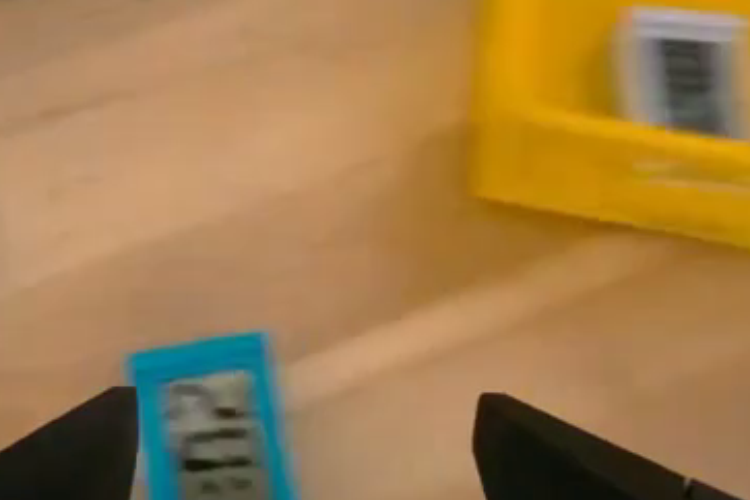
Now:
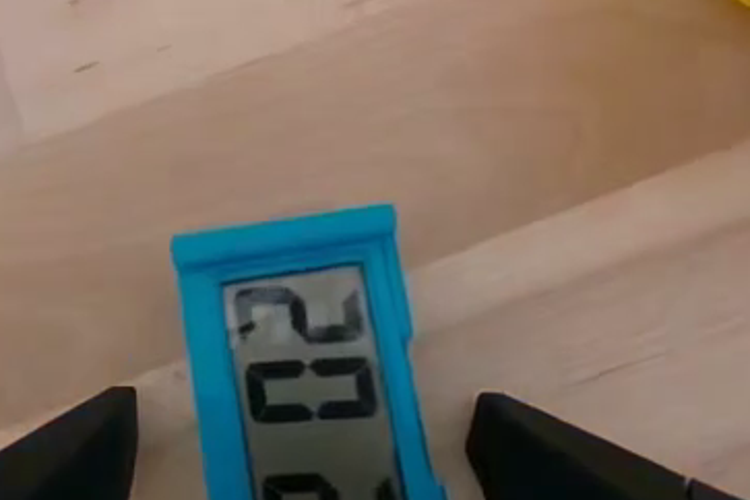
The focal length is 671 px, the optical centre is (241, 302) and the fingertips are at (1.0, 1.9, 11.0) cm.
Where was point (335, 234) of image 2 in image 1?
[228, 353]
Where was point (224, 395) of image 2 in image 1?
[158, 453]
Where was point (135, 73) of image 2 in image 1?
[97, 239]
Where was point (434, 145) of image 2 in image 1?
[296, 289]
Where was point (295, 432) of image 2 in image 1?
[208, 476]
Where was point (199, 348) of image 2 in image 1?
[148, 423]
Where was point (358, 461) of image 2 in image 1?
[248, 494]
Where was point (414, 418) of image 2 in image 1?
[275, 463]
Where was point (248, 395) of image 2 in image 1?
[179, 453]
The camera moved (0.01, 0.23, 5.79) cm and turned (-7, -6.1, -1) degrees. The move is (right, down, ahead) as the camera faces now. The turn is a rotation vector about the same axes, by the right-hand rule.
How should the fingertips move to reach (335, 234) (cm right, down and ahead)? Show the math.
Match in image 1: (228, 353)
Lens distortion: small
Corrected for the turn = (228, 353) rotated by (7, 6.1, 1) degrees = (299, 271)
Disparity in y = 271 - 234 = 37 px
Pixels from centre = 271 - 302 = -31 px
Depth = (focal length * move down - pixels from centre * move ahead) / disparity = (671 * 0.23 - (-31) * 5.79) / 37 = (154.33 - (-179.49)) / 37 = 333.82 / 37 = 9.0 cm
Right of the camera = (x - centre x) * depth / focal length = (335 - 241) * 9.0 / 671 = 1.3 cm
Down from the camera = (y - centre y) * depth / focal length = (234 - 302) * 9.0 / 671 = -0.9 cm
From the fingertips = (right, down, depth) - fingertips = (1.3, -0.9, 9.0) - (1.0, 1.9, 11.0) = (0.3, -2.8, -2.0) cm
Would closing now pinch that exact spot? no
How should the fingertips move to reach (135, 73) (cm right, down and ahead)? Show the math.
Match in image 1: (97, 239)
Lens distortion: small
Corrected for the turn = (97, 239) rotated by (7, 6.1, 1) degrees = (170, 155)
Disparity in y = 155 - 73 = 82 px
Pixels from centre = 155 - 302 = -147 px
Depth = (focal length * move down - pixels from centre * move ahead) / disparity = (671 * 0.23 - (-147) * 5.79) / 82 = (154.33 - (-851.13)) / 82 = 1005.46 / 82 = 12.3 cm
Right of the camera = (x - centre x) * depth / focal length = (135 - 241) * 12.3 / 671 = -1.9 cm
Down from the camera = (y - centre y) * depth / focal length = (73 - 302) * 12.3 / 671 = -4.2 cm
From the fingertips = (right, down, depth) - fingertips = (-1.9, -4.2, 12.3) - (1.0, 1.9, 11.0) = (-2.9, -6.1, 1.3) cm
Would closing now pinch that exact spot? no
